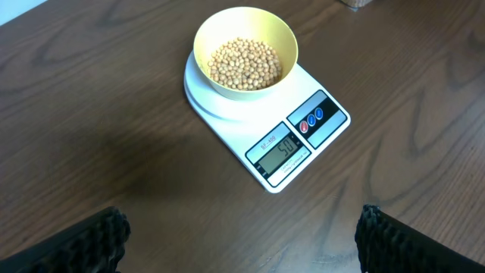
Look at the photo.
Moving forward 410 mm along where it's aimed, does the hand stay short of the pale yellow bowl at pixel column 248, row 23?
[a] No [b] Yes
[a] No
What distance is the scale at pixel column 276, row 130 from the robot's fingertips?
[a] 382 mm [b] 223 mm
[b] 223 mm
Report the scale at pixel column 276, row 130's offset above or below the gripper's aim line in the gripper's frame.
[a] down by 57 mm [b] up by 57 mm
[a] down by 57 mm
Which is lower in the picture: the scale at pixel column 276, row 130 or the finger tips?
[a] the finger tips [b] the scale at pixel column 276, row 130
[a] the finger tips
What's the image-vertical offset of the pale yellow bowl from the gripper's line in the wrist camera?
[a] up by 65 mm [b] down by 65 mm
[a] up by 65 mm
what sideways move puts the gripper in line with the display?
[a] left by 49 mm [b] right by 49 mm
[b] right by 49 mm
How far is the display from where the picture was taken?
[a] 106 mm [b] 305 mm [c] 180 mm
[b] 305 mm
